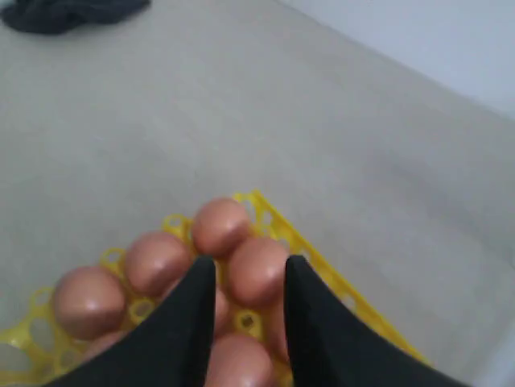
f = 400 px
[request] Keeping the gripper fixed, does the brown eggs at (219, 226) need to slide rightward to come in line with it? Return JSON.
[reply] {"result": true}
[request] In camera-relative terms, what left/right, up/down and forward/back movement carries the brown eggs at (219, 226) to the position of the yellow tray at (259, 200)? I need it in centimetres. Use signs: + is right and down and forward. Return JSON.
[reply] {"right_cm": 2.8, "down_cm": -1.2, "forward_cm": 9.6}
